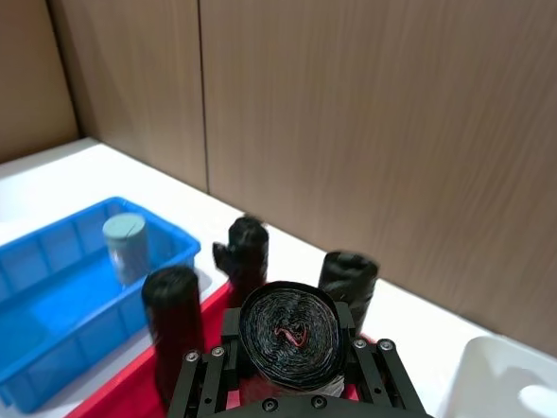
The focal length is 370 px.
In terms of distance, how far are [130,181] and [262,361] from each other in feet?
2.11

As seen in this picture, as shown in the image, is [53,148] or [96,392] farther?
[53,148]

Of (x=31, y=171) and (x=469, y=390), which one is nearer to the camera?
(x=469, y=390)

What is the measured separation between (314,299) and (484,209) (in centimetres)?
33.0

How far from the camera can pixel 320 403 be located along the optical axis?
107 mm

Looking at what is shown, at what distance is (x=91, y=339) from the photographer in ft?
1.21

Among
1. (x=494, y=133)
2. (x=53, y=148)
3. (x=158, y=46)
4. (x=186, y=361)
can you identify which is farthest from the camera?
(x=53, y=148)

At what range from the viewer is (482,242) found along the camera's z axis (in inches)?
16.54

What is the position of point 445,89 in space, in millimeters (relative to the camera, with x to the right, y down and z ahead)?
(169, -121, 373)

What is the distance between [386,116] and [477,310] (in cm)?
26.6

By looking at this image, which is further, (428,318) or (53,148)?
(53,148)

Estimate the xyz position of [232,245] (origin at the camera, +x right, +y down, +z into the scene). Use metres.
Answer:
(-0.043, 0.033, 0.344)

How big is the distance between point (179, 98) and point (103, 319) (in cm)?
38.2

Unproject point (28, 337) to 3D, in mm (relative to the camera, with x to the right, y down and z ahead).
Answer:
(-278, 143, 413)

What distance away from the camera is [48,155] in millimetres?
765

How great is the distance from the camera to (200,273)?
51.8 centimetres

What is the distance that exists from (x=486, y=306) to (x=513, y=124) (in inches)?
8.91

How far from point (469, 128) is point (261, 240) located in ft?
0.79

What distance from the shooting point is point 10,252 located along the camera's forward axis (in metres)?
0.43

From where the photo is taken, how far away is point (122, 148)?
0.79m

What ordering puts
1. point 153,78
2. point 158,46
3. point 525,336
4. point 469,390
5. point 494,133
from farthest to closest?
point 153,78 > point 158,46 > point 525,336 > point 494,133 > point 469,390

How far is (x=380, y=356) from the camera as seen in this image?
0.454 ft

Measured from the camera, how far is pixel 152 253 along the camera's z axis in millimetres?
510
